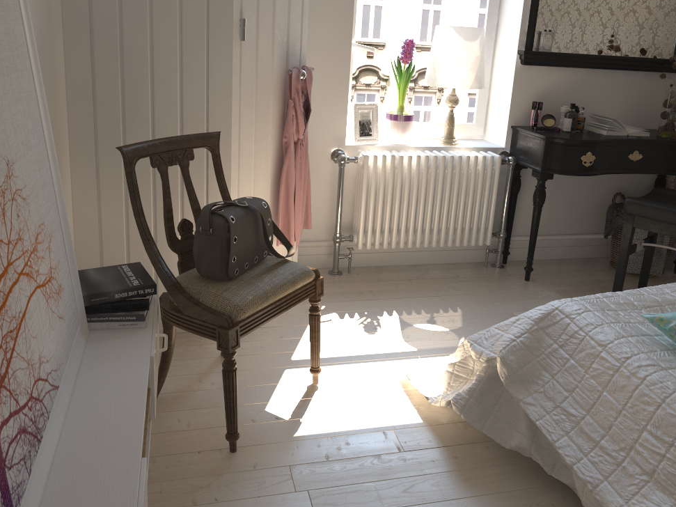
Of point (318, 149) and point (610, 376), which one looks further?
point (318, 149)

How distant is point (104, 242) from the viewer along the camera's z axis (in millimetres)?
2474

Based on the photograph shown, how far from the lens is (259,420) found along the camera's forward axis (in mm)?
2133

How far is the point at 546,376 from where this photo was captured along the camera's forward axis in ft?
6.12

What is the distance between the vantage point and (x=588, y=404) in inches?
67.6

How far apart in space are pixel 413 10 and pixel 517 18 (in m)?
0.58

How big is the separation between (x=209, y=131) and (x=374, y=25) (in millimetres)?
1378

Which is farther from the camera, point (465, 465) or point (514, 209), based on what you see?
point (514, 209)

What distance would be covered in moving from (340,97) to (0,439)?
2.48 m

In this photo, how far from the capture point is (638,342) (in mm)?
1716

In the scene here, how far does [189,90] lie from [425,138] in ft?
5.50

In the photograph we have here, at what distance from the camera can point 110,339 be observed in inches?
66.4

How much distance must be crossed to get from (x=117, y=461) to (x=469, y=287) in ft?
7.79

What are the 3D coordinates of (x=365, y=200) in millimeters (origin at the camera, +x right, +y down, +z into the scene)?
(146, -277, 3215)

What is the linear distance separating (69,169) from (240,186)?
659 millimetres

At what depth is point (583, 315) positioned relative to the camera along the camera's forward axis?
74.0 inches

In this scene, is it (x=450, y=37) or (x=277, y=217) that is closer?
(x=277, y=217)

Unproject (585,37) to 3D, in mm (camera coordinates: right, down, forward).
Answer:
(1399, -1217, 3356)

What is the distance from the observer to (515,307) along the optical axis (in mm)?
3110

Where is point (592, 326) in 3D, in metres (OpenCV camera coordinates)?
(0.75, 0.21, 1.82)

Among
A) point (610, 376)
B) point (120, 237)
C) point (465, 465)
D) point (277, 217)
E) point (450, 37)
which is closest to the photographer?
point (610, 376)

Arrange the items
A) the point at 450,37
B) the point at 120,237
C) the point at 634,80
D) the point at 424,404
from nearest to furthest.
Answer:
the point at 424,404
the point at 120,237
the point at 450,37
the point at 634,80

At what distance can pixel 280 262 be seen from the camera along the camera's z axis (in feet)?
7.15
